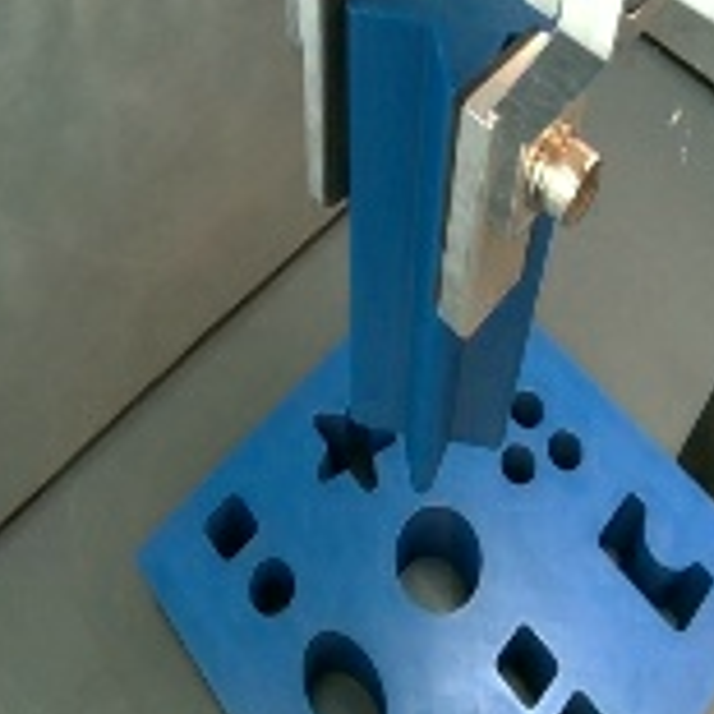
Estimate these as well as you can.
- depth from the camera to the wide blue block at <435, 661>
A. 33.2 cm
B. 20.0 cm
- A. 33.2 cm
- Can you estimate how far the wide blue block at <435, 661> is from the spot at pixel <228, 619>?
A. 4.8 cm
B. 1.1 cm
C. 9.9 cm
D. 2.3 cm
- C. 9.9 cm
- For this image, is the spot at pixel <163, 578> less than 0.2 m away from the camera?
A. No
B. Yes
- A. No
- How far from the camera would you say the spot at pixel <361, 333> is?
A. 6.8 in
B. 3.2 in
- A. 6.8 in
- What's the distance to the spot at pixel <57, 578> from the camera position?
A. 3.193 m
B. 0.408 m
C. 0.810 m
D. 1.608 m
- B. 0.408 m
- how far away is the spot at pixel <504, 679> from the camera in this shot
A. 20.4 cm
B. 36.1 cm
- B. 36.1 cm
